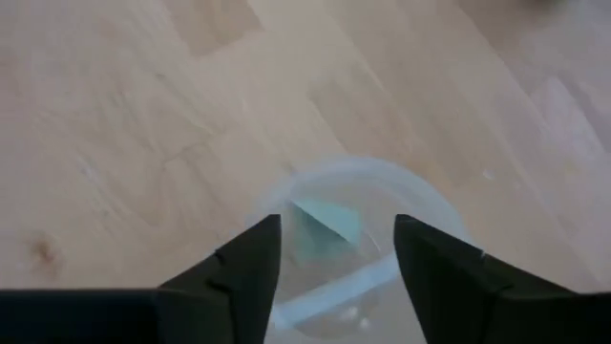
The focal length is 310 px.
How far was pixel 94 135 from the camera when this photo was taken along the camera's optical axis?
6.55 inches

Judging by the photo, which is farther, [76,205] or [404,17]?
[404,17]

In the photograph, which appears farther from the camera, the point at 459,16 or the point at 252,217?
the point at 459,16

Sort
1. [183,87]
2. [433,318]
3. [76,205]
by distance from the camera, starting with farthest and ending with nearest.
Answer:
[183,87] > [76,205] > [433,318]

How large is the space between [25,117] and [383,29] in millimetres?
221

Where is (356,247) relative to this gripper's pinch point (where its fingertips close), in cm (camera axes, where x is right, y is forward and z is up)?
(1.8, 7.0, -2.5)

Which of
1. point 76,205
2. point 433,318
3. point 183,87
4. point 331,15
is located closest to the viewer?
point 433,318

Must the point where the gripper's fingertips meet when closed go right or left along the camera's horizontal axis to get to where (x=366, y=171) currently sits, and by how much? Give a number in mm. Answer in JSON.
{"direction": "right", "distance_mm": 26}

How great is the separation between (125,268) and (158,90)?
0.099 meters

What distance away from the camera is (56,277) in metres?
0.150

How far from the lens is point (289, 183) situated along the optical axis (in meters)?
0.180

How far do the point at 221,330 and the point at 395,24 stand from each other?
22.5cm

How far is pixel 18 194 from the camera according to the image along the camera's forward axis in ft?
0.505

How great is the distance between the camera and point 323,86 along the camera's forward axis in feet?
0.647

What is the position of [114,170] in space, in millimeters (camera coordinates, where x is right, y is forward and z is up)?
(-104, 164, 1)

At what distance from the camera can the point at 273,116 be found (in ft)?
0.614

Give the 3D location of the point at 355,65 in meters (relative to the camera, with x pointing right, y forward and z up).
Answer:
(0.032, 0.205, 0.071)

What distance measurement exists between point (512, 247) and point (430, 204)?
62 mm

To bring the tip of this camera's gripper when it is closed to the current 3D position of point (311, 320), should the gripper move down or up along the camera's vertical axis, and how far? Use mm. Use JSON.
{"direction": "down", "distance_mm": 61}

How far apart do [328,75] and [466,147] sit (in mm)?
104

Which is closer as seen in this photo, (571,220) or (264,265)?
(264,265)

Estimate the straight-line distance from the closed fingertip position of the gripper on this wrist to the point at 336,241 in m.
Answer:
0.072

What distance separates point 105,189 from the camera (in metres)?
0.162

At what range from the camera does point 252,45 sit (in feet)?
0.638

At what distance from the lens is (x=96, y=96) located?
171mm

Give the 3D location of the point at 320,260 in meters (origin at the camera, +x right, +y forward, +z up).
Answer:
(0.007, 0.174, -0.049)

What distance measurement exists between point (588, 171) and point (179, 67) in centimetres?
28.9
